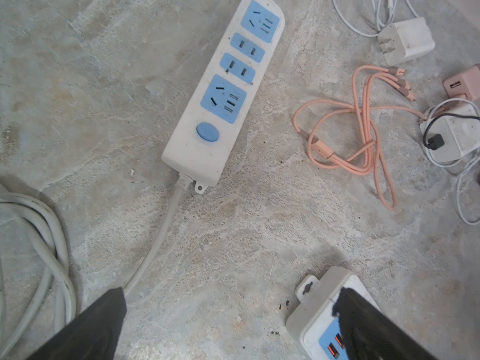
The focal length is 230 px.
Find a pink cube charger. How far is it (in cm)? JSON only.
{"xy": [466, 83], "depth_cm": 31.1}
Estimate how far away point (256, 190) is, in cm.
23.3
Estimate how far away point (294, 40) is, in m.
0.275
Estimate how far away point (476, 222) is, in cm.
30.7
